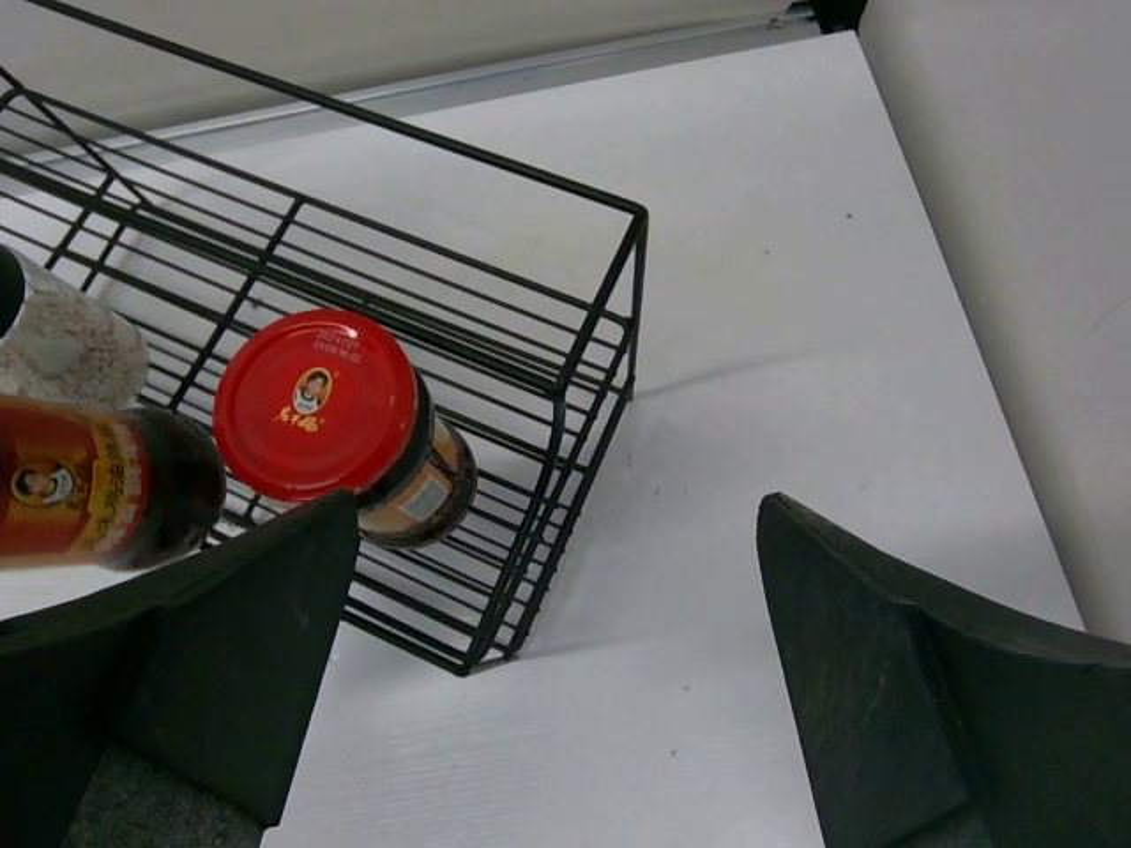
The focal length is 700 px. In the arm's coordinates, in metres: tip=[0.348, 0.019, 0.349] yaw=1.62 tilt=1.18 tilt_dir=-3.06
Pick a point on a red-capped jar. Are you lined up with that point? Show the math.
Red-capped jar: pixel (324, 405)
Spot straight below the gripper: (608, 597)
Gap right in the image ≈ -0.081 m
Gap up in the image ≈ 0.044 m
Image right, in the arm's axes = (cos(yaw), sin(yaw)) = (cos(1.62), sin(1.62)) = (-0.049, 0.999)
Image up, in the arm's axes = (-sin(yaw), cos(yaw)) = (-0.999, -0.049)
Move = gap right · image right + gap up · image up = -0.081 · (-0.049, 0.999) + 0.044 · (-0.999, -0.049) = (-0.040, -0.083) m
New position = tip + move = (0.348, 0.019) + (-0.040, -0.083) = (0.308, -0.064) m
Length of the move = √((-0.040)² + (-0.083)²) = 0.092 m
Lined up (within 0.02 m)? 0.092 ≥ 0.02, so no
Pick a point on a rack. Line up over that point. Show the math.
Rack: pixel (516, 322)
Spot straight below the gripper: (608, 597)
Gap right in the image ≈ -0.068 m
Gap up in the image ≈ 0.202 m
Image right, in the arm's axes = (cos(yaw), sin(yaw)) = (cos(1.62), sin(1.62)) = (-0.049, 0.999)
Image up, in the arm's axes = (-sin(yaw), cos(yaw)) = (-0.999, -0.049)
Move = gap right · image right + gap up · image up = -0.068 · (-0.049, 0.999) + 0.202 · (-0.999, -0.049) = (-0.198, -0.078) m
New position = tip + move = (0.348, 0.019) + (-0.198, -0.078) = (0.150, -0.059) m
Length of the move = √((-0.198)² + (-0.078)²) = 0.213 m
Lined up before moving (within 0.02 m)? 0.213 ≥ 0.02, so no
